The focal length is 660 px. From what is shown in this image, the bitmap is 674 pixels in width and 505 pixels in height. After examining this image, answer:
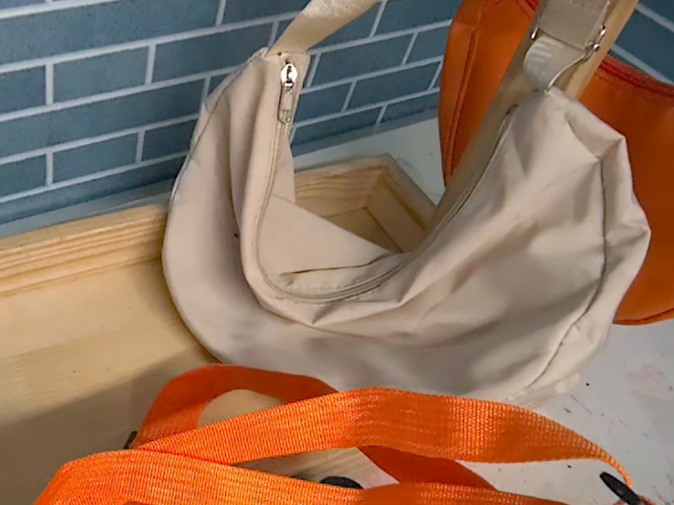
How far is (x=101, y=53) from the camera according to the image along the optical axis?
0.506 meters

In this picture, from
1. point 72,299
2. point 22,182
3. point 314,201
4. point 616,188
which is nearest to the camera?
point 616,188

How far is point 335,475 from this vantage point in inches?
13.90

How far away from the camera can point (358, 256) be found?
1.658ft

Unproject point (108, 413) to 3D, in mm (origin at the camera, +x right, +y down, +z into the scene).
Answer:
(-156, 105, 432)

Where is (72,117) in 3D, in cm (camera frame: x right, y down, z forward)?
(-21.9, -10.6, 52.5)

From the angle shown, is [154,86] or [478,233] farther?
[154,86]

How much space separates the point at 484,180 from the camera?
17.18 inches

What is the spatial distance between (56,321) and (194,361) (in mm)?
109

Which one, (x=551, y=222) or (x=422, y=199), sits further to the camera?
(x=422, y=199)

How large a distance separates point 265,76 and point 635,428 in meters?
0.387

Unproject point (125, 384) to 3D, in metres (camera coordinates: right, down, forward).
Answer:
(-0.149, 0.089, 0.452)

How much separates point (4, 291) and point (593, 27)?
401 mm

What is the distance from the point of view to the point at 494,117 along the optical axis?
452 millimetres

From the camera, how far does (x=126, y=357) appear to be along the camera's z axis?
0.465 meters

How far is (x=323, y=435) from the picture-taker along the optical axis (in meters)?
0.283

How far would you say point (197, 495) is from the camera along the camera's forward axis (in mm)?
277

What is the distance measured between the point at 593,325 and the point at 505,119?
0.389 ft

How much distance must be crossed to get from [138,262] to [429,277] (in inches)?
8.93

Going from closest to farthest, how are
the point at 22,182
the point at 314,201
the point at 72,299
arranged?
the point at 72,299
the point at 22,182
the point at 314,201

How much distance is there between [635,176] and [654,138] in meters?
0.021

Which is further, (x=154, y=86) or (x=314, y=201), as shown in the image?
(x=314, y=201)

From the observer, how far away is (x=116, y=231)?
1.628 ft
